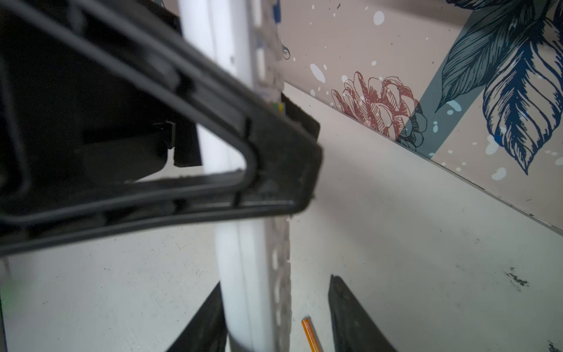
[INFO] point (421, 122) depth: 0.462 m
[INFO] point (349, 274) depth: 0.308 m
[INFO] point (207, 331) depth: 0.064 m
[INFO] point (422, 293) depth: 0.294 m
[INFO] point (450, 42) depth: 0.365 m
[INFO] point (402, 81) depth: 0.450 m
